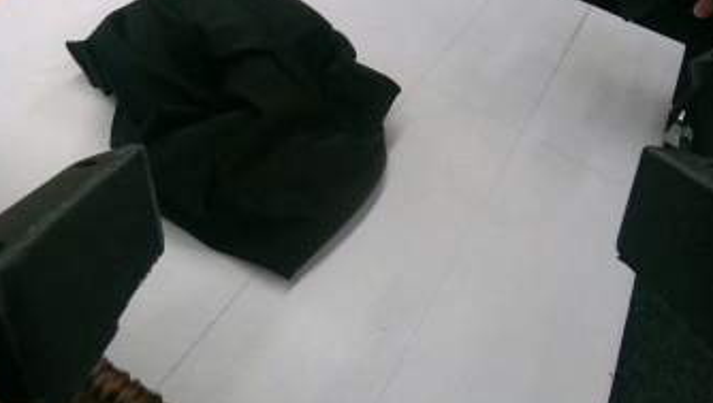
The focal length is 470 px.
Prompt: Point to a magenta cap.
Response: The camera can't see the magenta cap from here.

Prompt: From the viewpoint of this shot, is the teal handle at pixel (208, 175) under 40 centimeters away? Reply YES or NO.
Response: I'd need a view that shows the teal handle, and this one doesn't.

